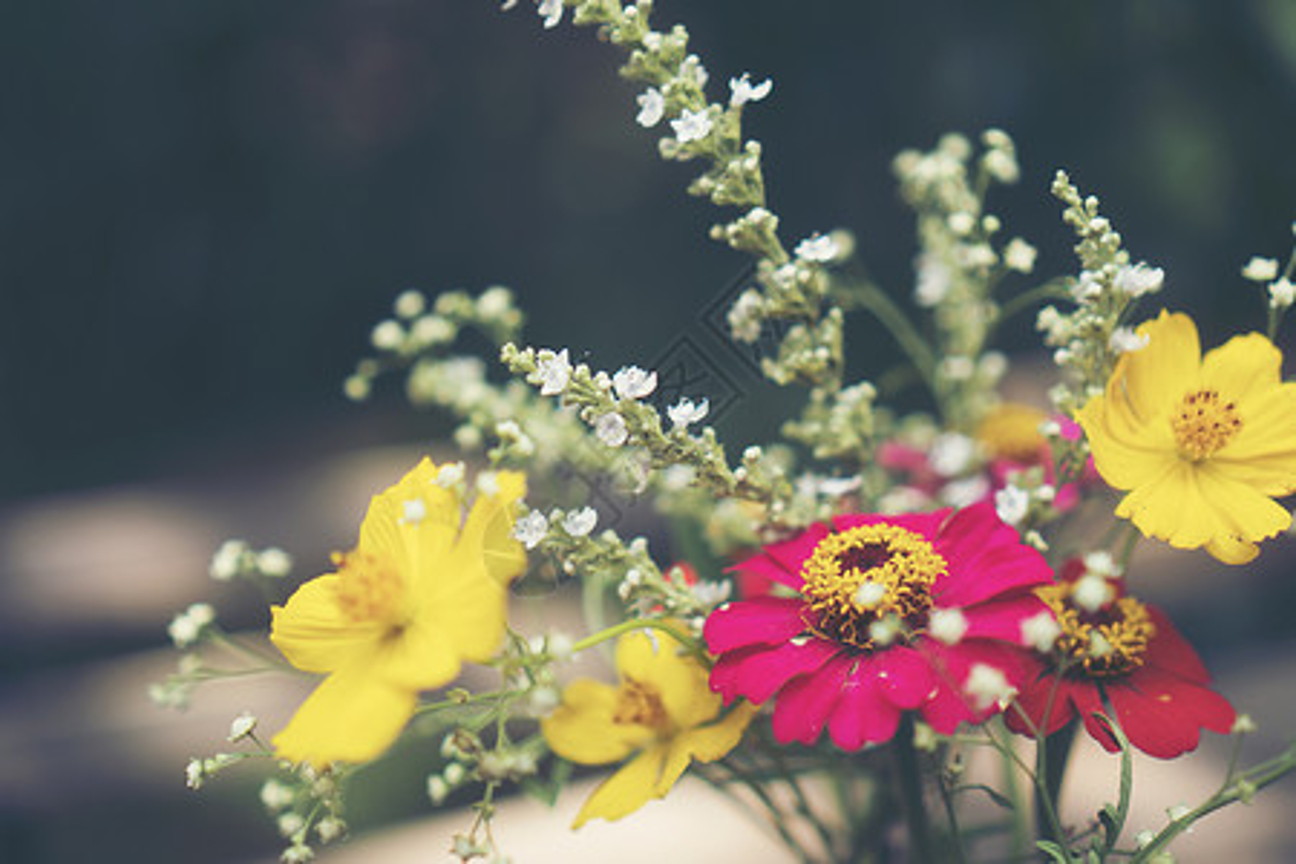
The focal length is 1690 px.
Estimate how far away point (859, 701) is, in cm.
28.5
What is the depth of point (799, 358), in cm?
32.5
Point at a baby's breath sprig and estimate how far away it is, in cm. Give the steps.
Position in the image: (649, 427)
Edges: (502, 349), (784, 499)
Span in the image = sqrt((784 - 502)^2 + (499 - 349)^2) = 319 px
Real span: about 5.5 cm
Depth = focal length * real span / span in the image = 1690 * 5.5 / 319 = 29.1 cm
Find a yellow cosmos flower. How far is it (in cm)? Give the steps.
Position in the image: (398, 612)
Edges: (292, 758), (502, 473)
Span in the image = sqrt((502 - 292)^2 + (758 - 473)^2) = 354 px
Real span: about 6.0 cm
Depth = focal length * real span / span in the image = 1690 * 6.0 / 354 = 28.6 cm
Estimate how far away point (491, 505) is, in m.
0.29
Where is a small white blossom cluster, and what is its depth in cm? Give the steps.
Position in the image: (963, 263)
Edges: (957, 136), (966, 427)
Span in the image = sqrt((966 - 957)^2 + (427 - 136)^2) = 291 px
Real span: about 6.9 cm
Depth = focal length * real span / span in the image = 1690 * 6.9 / 291 = 40.1 cm
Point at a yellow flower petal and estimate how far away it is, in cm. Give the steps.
Position in the image: (347, 721)
Edges: (275, 750), (413, 695)
Span in the image = sqrt((413 - 275)^2 + (750 - 695)^2) = 149 px
Real span: about 2.4 cm
Depth = focal length * real span / span in the image = 1690 * 2.4 / 149 = 27.2 cm
